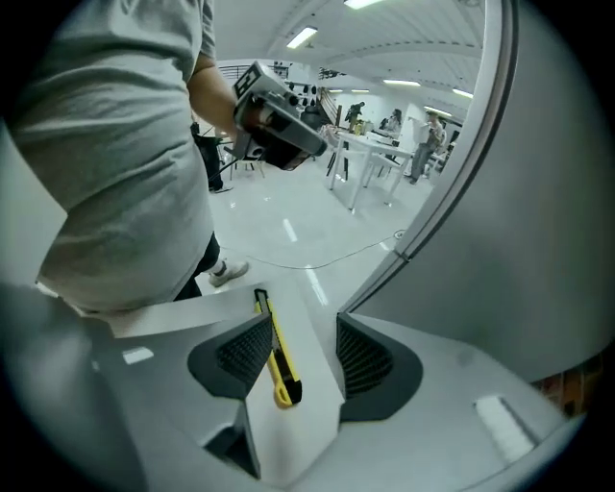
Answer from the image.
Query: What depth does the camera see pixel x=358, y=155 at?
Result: 159.0 centimetres
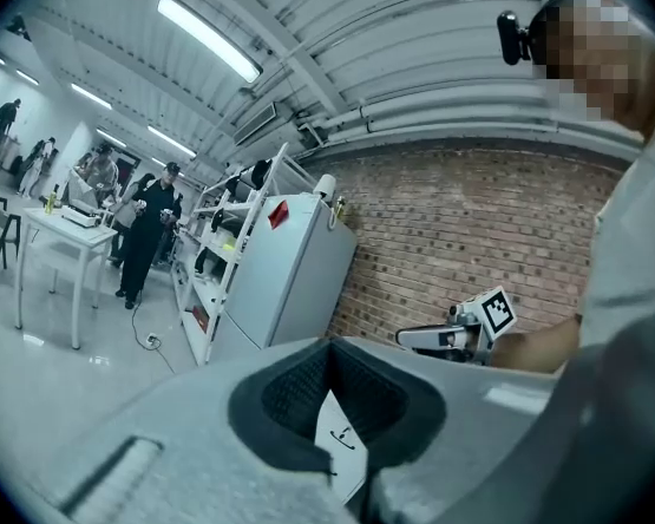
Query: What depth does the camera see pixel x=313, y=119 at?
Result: 165.1 centimetres
